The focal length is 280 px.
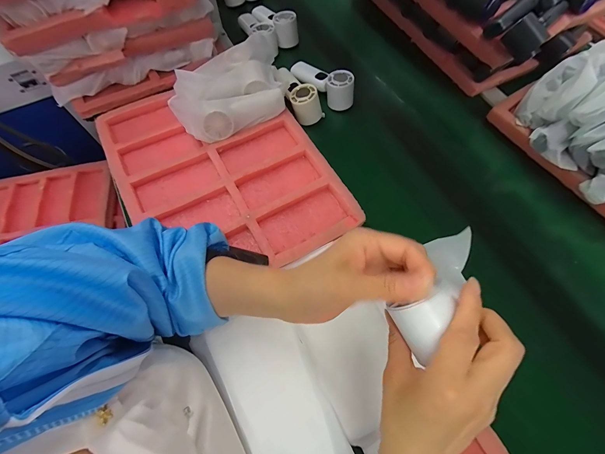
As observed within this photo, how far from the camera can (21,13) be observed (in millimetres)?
461

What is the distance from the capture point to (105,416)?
199 mm

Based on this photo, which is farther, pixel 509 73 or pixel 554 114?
pixel 509 73

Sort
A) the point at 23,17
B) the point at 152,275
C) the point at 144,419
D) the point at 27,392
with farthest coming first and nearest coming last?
the point at 23,17 → the point at 152,275 → the point at 144,419 → the point at 27,392

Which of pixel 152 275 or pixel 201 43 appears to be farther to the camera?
pixel 201 43

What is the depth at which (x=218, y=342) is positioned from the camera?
384mm

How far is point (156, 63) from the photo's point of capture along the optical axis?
0.607 m

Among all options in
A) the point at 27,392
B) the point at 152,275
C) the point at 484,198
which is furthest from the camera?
the point at 484,198

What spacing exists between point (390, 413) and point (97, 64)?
2.363 ft

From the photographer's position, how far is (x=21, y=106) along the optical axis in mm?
706

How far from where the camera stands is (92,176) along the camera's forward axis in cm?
73.4

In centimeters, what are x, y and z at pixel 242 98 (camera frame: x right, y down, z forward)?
(-10.8, -23.1, 51.0)

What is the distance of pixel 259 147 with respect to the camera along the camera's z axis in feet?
1.713

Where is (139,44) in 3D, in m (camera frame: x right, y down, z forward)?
(-0.320, -0.357, 0.557)

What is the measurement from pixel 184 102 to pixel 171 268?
307mm

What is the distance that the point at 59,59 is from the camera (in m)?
0.519

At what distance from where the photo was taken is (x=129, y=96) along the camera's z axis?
0.580 meters

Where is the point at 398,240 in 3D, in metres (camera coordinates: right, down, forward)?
(0.074, 0.010, 0.221)

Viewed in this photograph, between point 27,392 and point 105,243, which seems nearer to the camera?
point 27,392

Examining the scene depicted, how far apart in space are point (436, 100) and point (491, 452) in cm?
67.9

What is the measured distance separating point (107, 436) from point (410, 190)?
73.8cm

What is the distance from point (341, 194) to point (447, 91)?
41.4 centimetres

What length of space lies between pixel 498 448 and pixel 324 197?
0.397 m
